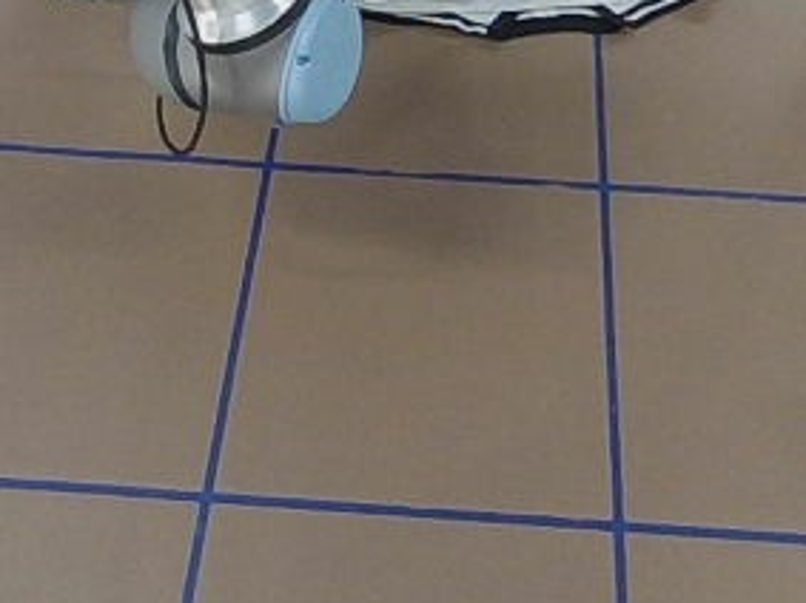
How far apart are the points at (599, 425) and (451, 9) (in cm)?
60.2
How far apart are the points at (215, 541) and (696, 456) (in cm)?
47.9
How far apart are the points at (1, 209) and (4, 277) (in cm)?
9.4
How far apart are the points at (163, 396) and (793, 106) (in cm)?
83.0
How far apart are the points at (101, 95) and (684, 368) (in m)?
0.774
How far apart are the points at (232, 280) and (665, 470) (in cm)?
50.0
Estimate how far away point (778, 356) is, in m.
1.115
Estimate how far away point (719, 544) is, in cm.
99.9
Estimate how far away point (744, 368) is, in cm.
110.6
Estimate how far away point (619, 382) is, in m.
1.096
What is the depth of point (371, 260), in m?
1.179
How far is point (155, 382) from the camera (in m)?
1.092
